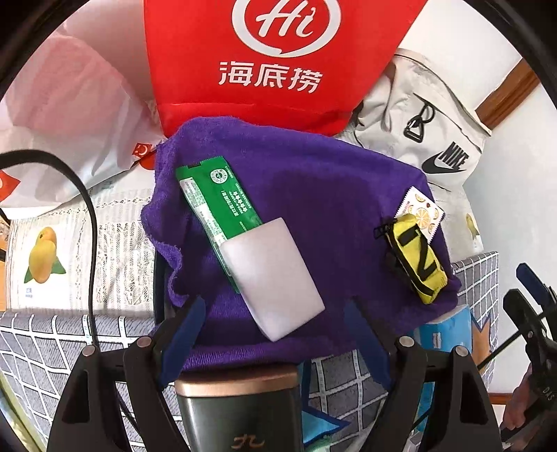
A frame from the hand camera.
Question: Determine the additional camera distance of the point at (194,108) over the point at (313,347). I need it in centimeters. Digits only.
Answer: 3.4

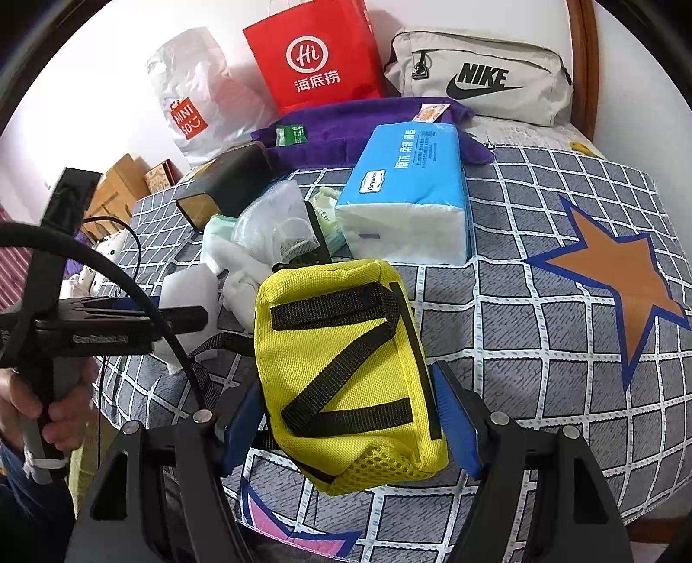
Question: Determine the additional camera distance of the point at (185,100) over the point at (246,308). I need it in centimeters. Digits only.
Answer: 18.1

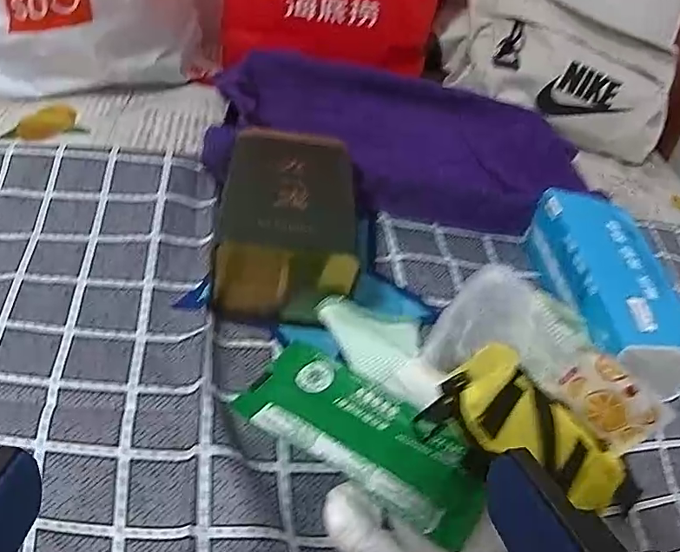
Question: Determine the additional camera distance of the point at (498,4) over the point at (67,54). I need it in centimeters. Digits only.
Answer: 12.5

